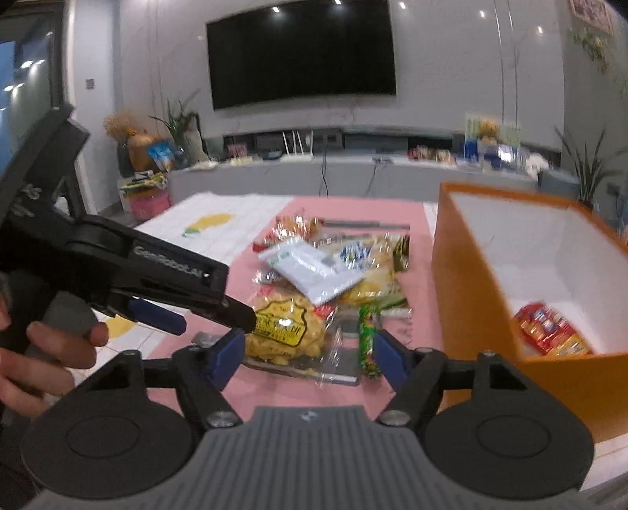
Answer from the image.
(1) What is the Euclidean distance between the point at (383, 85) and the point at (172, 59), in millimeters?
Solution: 1581 millimeters
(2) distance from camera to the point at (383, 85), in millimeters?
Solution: 1401 millimeters
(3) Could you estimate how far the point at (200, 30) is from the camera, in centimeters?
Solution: 148.5 centimeters
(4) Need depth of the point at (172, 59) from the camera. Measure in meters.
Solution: 1.650 meters
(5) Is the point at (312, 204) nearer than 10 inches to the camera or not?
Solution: no
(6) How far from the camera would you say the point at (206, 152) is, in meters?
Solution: 1.998 meters
